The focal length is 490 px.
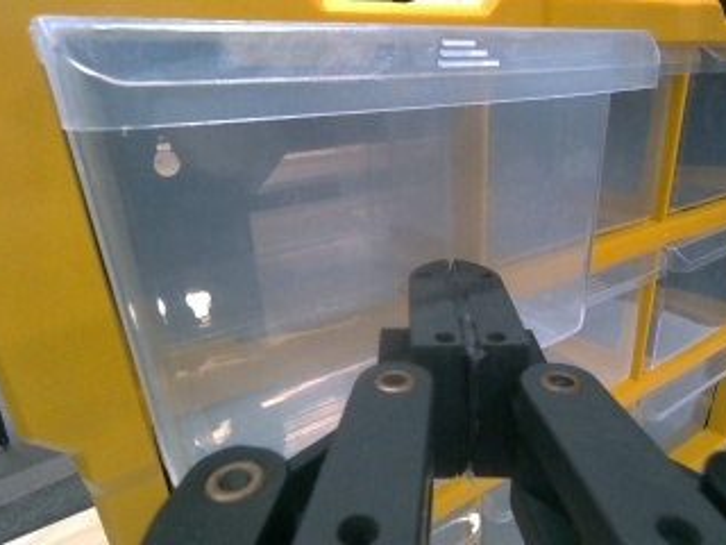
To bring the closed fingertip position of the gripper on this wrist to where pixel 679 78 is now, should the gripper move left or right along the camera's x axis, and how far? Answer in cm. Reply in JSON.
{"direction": "right", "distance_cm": 12.5}

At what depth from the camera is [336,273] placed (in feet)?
0.445

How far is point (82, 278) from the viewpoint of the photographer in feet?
0.370

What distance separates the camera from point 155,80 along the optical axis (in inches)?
2.73

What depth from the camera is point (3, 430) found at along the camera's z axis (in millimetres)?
1511

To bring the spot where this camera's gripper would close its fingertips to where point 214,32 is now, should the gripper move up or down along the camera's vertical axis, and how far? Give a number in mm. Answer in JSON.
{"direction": "up", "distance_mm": 41}

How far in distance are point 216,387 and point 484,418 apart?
6.6 cm

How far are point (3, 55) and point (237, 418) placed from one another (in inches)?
3.58

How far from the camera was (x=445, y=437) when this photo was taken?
8.5cm

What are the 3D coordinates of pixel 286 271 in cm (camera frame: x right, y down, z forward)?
(-1.8, 0.0, 12.3)

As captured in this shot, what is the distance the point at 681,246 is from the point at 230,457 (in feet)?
0.860

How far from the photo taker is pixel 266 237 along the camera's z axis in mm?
115

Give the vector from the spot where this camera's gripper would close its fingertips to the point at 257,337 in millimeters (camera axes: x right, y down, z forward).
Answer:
(-44, 8, 12)

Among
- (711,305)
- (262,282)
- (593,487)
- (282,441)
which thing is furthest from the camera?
(711,305)

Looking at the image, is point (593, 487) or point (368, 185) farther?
point (368, 185)

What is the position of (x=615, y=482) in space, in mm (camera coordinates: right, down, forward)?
(28, 24, 53)

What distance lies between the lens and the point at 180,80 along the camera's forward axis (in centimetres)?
7.1

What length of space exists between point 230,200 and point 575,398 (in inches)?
2.94

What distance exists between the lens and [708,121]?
237mm

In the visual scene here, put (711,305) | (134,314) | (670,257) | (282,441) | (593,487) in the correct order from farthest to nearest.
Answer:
(711,305) → (670,257) → (282,441) → (134,314) → (593,487)

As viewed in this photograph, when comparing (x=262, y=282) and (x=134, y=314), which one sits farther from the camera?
(x=262, y=282)

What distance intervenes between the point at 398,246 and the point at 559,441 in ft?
0.305

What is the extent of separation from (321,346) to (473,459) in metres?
0.065

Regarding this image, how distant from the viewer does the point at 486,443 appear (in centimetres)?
8.5

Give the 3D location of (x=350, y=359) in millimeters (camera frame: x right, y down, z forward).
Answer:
(-4, 27, 152)

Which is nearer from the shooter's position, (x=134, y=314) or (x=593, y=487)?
(x=593, y=487)

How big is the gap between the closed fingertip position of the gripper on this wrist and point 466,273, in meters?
0.021
